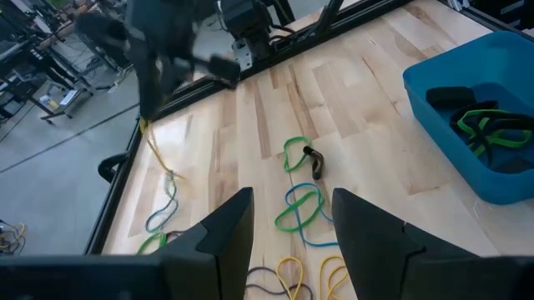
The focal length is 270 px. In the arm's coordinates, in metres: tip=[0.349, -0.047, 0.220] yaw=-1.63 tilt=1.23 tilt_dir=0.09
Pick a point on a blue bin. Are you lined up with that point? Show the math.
Blue bin: at (488, 66)
Going straight down, the gripper lands: below the picture
Gap right in the picture ≈ 0.230 m
Gap up in the picture ≈ 0.266 m
Picture right, in the arm's axes = (cos(yaw), sin(yaw)) = (cos(-1.63), sin(-1.63)) = (-0.059, -0.998)
Picture up, in the arm's axes = (-sin(yaw), cos(yaw)) = (0.998, -0.059)
Move = gap right × picture right + gap up × picture up = 0.230 × (-0.059, -0.998) + 0.266 × (0.998, -0.059) = (0.252, -0.245) m
Target = tip + move = (0.349, -0.047) + (0.252, -0.245) = (0.601, -0.292) m
Length of the move = √(0.252² + (-0.245)²) = 0.351 m
Lined up (within 0.02 m)? 0.351 ≥ 0.02, so no
